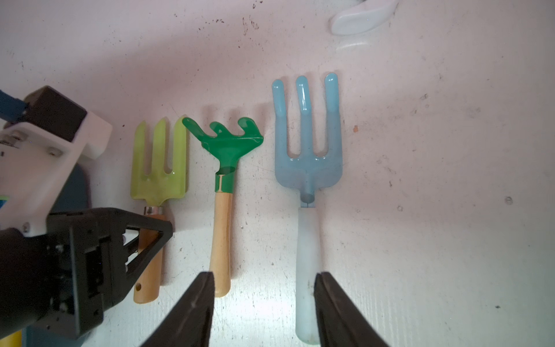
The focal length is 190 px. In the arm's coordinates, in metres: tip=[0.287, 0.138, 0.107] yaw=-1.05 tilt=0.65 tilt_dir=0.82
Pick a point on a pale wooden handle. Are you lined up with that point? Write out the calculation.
Pale wooden handle: pixel (220, 270)
Where the gripper would land if lowered straight down: (292, 245)
Gap right in the image ≈ -0.064 m
Gap up in the image ≈ -0.021 m
Image right, in the arm's axes = (cos(yaw), sin(yaw)) = (cos(-1.05), sin(-1.05)) = (0.498, -0.867)
Image up, in the arm's axes = (-sin(yaw), cos(yaw)) = (0.867, 0.498)
Move = gap right · image right + gap up · image up = -0.064 · (0.498, -0.867) + (-0.021) · (0.867, 0.498) = (-0.050, 0.045) m
Target = tip + move = (0.287, 0.138) + (-0.050, 0.045) = (0.237, 0.183) m
Distance to move = √((-0.050)² + 0.045²) = 0.067 m
Lined up (within 0.02 m)? 0.067 ≥ 0.02, so no
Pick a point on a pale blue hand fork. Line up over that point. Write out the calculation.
Pale blue hand fork: pixel (307, 172)
Where the gripper would land if lowered straight down: (292, 245)
Gap right in the image ≈ 0.016 m
Gap up in the image ≈ 0.064 m
Image right, in the arm's axes = (cos(yaw), sin(yaw)) = (cos(-1.05), sin(-1.05)) = (0.498, -0.867)
Image up, in the arm's axes = (-sin(yaw), cos(yaw)) = (0.867, 0.498)
Move = gap right · image right + gap up · image up = 0.016 · (0.498, -0.867) + 0.064 · (0.867, 0.498) = (0.063, 0.018) m
Target = tip + move = (0.287, 0.138) + (0.063, 0.018) = (0.350, 0.156) m
Distance to move = √(0.063² + 0.018²) = 0.066 m
Lined up before moving (within 0.02 m)? 0.066 ≥ 0.02, so no
